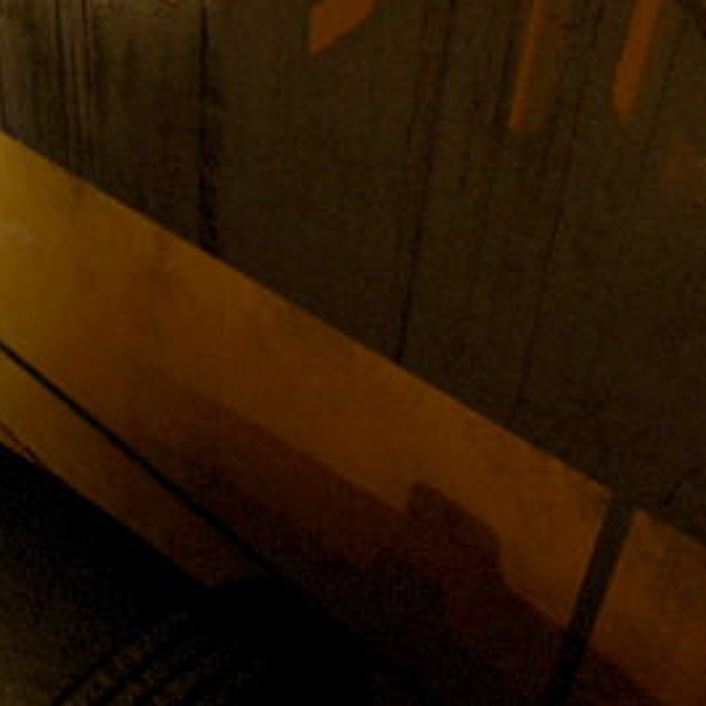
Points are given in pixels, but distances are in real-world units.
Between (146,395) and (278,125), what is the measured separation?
1318 mm

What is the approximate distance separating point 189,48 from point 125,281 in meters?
0.92

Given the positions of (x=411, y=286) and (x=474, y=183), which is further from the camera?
(x=411, y=286)

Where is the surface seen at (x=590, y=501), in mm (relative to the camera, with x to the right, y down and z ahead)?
(526, 318, 1848)

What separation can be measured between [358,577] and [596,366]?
117 centimetres

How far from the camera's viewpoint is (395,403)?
2168 mm

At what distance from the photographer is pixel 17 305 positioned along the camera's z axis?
3.52 meters

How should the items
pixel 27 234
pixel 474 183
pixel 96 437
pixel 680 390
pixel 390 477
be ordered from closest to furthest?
1. pixel 680 390
2. pixel 474 183
3. pixel 390 477
4. pixel 27 234
5. pixel 96 437

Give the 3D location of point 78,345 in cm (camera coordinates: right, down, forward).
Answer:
(-103, -4, 328)

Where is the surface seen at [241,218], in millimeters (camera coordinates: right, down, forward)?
(-296, -376, 2316)

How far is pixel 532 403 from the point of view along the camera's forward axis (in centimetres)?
186

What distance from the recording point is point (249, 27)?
2023 mm

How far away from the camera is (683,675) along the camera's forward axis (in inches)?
73.0

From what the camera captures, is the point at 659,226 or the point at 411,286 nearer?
the point at 659,226

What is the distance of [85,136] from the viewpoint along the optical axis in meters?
2.71

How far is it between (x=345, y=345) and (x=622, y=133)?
0.97 m

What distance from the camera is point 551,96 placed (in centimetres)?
154

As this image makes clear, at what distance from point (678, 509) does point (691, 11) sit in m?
0.96

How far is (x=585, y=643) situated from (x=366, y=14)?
1.53 metres

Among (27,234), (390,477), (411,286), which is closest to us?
(411,286)

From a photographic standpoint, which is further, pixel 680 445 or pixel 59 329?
pixel 59 329

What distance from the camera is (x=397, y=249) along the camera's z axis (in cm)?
196

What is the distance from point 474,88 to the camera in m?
1.65
